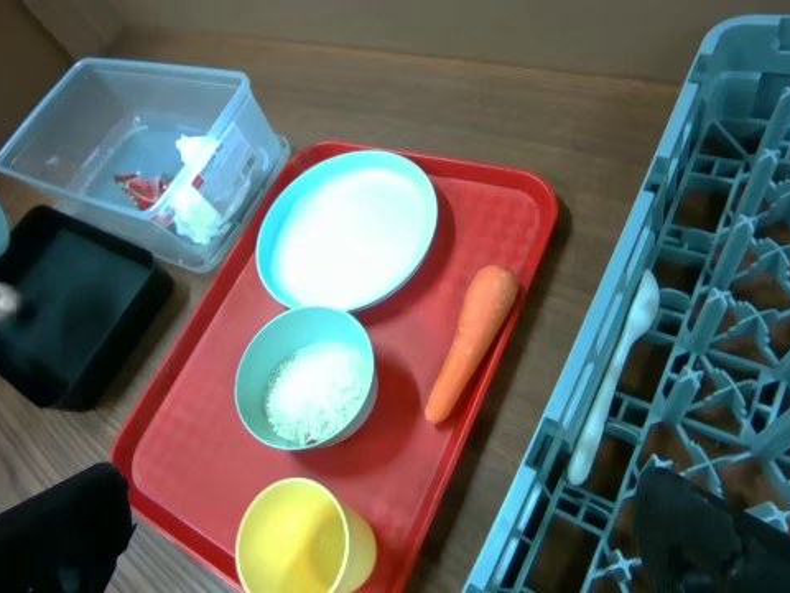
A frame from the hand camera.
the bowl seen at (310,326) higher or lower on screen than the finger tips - Higher.
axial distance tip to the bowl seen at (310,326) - 33.0 centimeters.
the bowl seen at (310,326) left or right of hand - Left.
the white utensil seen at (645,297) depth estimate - 36.2 centimeters.
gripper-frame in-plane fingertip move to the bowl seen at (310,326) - Left by 6.1 centimeters / down by 14.2 centimeters.
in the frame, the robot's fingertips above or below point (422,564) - Above.
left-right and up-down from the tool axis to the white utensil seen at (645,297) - Right by 18.0 centimeters / down by 8.0 centimeters.
